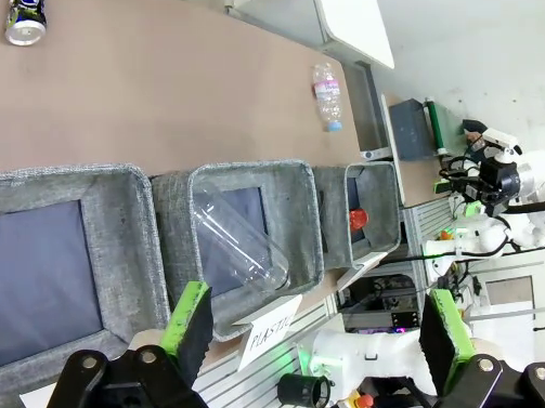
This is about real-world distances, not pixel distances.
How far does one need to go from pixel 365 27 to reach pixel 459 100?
198.6cm

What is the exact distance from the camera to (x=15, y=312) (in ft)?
1.16

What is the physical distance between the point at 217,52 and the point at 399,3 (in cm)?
243.0

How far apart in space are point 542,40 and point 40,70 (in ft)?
10.81

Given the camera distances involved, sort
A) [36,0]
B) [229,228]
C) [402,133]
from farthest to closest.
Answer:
[402,133], [229,228], [36,0]

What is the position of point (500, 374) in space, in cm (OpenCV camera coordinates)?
(6.2, 4.8, 8.8)

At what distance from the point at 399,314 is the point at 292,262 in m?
1.54

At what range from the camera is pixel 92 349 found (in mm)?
408

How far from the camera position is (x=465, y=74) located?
111.26 inches

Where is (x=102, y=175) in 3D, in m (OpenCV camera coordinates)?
(-0.182, -0.029, 0.394)

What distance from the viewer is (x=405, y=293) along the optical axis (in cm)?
215.3

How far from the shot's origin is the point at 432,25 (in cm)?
272.5

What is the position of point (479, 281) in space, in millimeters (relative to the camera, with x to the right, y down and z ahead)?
(1535, 590, 2612)

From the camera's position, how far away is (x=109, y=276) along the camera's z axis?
43.8 cm

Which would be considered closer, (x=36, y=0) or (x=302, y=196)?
(x=36, y=0)

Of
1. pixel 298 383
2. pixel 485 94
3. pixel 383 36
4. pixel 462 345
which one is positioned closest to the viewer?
pixel 462 345

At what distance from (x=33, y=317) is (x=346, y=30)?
1.17 metres

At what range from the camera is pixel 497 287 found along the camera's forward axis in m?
2.35

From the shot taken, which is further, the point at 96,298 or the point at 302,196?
the point at 302,196

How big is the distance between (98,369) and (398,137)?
1964 millimetres

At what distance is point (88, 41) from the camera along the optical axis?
47.0 centimetres

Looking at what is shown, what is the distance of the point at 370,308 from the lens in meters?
2.26

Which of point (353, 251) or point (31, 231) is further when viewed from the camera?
point (353, 251)
